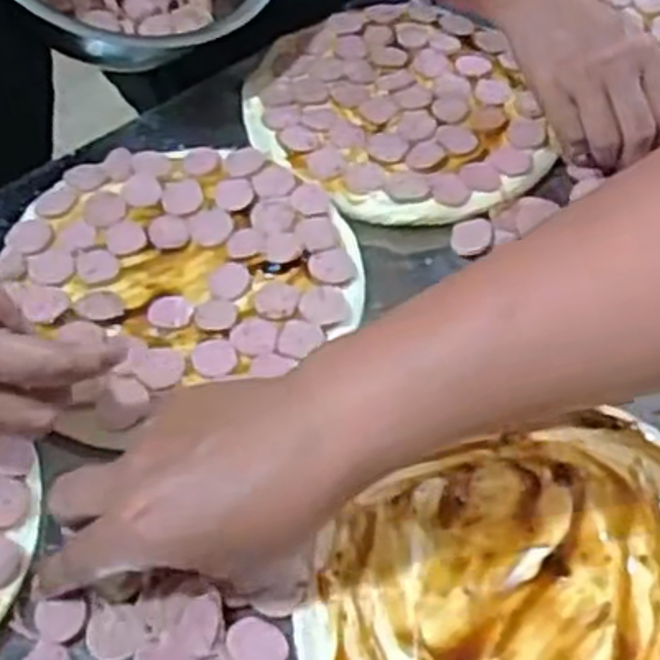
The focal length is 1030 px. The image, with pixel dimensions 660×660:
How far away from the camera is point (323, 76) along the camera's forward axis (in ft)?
2.201

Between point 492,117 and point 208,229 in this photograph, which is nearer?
point 208,229

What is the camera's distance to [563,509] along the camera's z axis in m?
0.469

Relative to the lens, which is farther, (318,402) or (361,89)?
(361,89)

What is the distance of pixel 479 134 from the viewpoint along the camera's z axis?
641 millimetres

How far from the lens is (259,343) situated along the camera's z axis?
21.13 inches

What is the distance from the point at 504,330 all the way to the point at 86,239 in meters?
0.307

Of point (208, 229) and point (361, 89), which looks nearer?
point (208, 229)

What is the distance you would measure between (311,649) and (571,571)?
0.381 feet

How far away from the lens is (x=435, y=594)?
44.9cm

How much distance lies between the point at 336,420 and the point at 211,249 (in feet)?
0.758

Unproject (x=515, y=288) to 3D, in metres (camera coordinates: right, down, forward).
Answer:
(0.064, -0.014, 0.355)

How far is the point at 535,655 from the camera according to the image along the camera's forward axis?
426 mm

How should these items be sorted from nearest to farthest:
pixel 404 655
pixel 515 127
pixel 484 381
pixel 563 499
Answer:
1. pixel 484 381
2. pixel 404 655
3. pixel 563 499
4. pixel 515 127

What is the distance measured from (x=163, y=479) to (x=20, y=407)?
0.266 feet

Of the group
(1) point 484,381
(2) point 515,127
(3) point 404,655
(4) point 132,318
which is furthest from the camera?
(2) point 515,127

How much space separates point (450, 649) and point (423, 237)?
0.265 metres

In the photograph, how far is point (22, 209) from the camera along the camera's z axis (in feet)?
2.019

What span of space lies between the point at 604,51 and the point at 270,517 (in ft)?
1.135

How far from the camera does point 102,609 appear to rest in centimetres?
45.5

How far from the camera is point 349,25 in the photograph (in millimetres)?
704

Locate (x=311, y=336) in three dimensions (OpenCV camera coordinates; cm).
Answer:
(-0.9, 0.3, 53.8)

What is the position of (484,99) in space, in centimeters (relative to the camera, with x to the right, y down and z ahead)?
(10.1, -15.0, 66.1)
